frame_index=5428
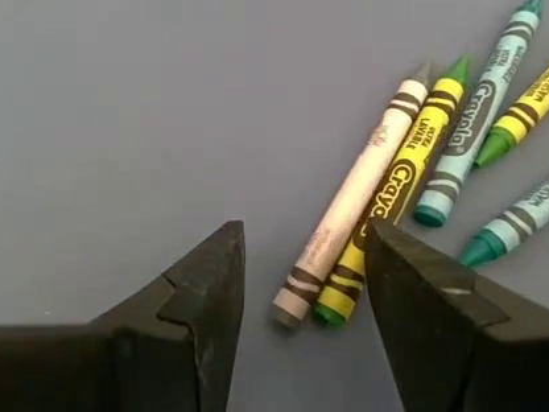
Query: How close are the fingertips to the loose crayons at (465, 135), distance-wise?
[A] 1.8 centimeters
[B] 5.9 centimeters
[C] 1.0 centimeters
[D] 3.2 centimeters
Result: B
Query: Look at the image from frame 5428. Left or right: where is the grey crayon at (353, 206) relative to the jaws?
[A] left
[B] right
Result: B
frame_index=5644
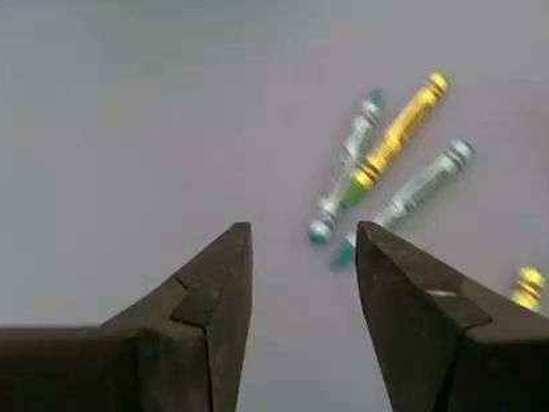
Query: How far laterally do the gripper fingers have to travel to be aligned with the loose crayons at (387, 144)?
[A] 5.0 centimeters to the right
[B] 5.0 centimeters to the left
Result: A
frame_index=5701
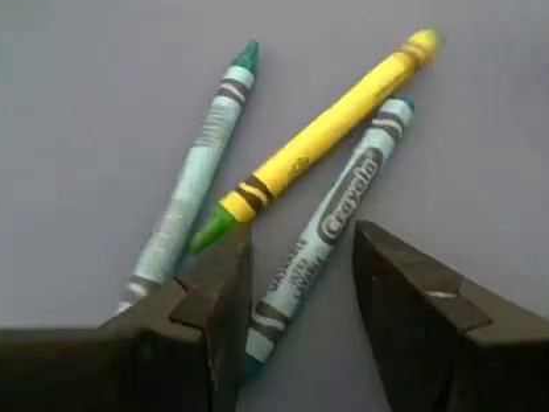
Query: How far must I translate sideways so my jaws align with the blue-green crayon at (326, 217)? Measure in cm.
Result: 0.5 centimeters to the right
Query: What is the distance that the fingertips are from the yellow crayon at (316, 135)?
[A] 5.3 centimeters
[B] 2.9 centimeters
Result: B
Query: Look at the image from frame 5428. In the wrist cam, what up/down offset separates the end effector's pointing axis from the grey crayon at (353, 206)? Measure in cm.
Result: 0.7 centimeters up
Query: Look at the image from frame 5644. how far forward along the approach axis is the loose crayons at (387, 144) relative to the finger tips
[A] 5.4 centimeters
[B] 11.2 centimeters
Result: B
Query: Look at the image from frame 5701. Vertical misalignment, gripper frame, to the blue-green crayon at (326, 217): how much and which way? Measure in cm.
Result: 0.7 centimeters up
